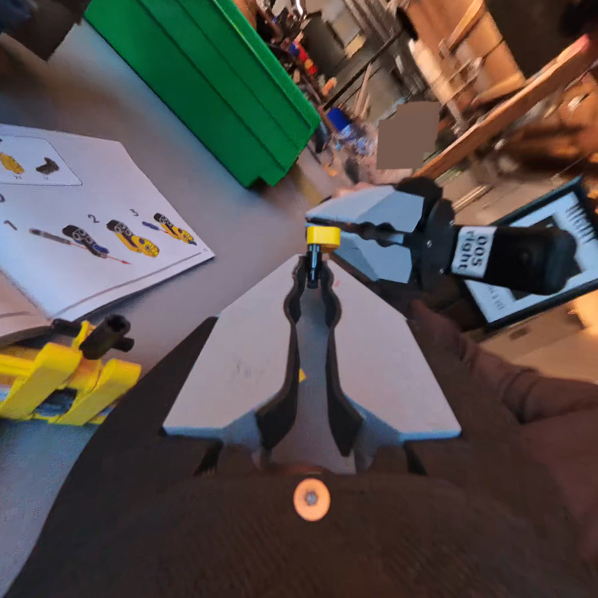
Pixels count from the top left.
(1) In this picture, how far from the camera is point (451, 3) (centimetres)? Use a full sentence.
Solution: The depth of point (451, 3) is 443.3 cm.
(2) Tell me if point (333, 413) is beyond 4.5 cm from the camera.
Solution: yes
(3) how far away is point (371, 400) from the camera in this shot
[centimetres] Use a full sentence.
Solution: The estimated depth of point (371, 400) from the camera is 7.0 cm.
(4) For this photo, is point (399, 11) or point (88, 278) closer to the camera? Use a full sentence.
Solution: Of point (399, 11) and point (88, 278), the one in front from the camera's view is point (88, 278).
